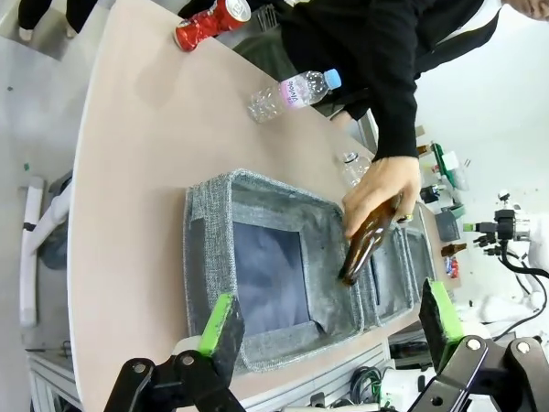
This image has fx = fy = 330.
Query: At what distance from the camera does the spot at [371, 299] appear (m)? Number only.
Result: 0.552
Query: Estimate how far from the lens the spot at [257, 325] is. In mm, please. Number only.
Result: 431
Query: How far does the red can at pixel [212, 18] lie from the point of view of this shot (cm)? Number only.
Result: 43.6
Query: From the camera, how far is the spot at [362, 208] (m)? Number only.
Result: 0.446
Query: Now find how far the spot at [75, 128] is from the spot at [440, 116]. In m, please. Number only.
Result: 3.143
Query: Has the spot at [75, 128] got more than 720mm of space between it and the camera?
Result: Yep
